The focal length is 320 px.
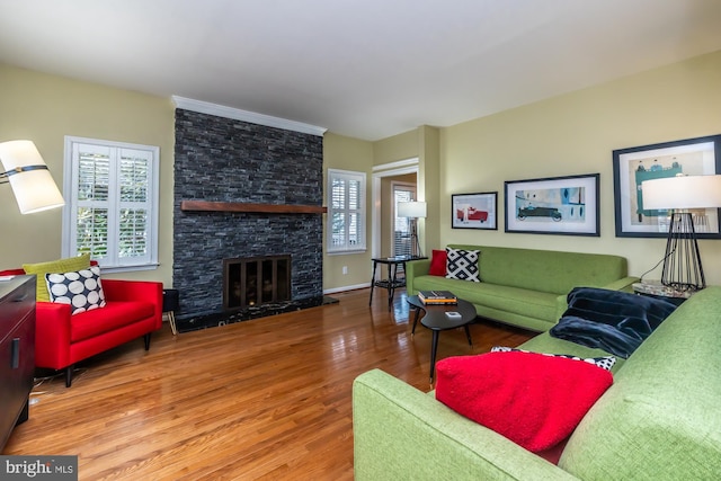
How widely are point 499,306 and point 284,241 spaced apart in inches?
116

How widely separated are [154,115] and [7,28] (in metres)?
1.33

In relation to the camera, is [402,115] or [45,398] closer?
[45,398]

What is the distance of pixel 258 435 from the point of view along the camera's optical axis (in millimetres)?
1769

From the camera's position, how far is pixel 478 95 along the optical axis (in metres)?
3.62

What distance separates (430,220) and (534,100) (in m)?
1.96

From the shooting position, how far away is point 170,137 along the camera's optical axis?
3.80 meters

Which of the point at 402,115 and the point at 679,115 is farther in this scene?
the point at 402,115

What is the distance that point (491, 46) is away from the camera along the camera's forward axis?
2.62 metres

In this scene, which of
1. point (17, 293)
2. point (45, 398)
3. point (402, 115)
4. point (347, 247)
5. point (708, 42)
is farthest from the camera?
point (347, 247)

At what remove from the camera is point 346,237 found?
544cm

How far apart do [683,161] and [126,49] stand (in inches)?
194

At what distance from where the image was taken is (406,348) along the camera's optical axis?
2.96 metres

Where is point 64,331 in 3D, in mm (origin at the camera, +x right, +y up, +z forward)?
(-2046, -631, 2205)

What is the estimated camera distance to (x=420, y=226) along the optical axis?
4.79 metres

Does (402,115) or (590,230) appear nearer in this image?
(590,230)

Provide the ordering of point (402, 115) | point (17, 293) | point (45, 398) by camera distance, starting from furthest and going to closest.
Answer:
1. point (402, 115)
2. point (45, 398)
3. point (17, 293)

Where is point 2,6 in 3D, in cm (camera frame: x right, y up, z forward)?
(-242, 158, 215)

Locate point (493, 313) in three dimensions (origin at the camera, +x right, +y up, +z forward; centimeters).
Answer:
(143, -78, 342)

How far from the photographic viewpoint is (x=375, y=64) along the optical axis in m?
2.94

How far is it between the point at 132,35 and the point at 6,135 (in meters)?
1.70

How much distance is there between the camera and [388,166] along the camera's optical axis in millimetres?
5426

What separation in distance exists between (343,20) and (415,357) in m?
2.71
